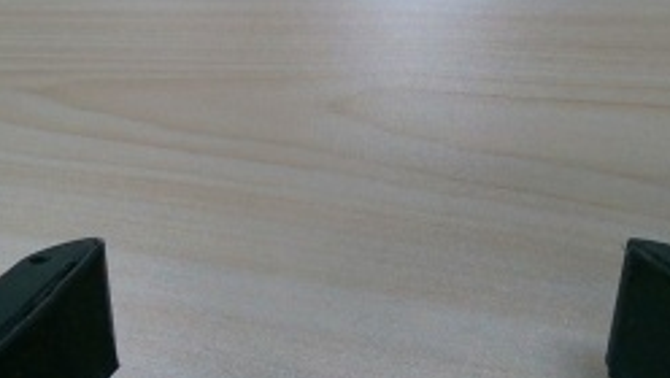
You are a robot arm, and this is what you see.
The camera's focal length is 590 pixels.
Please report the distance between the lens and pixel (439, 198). Somewhere near 13.5 centimetres.
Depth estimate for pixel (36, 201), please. Estimated at 15.0 centimetres.
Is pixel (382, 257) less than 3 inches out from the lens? no
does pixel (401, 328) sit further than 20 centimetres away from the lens no
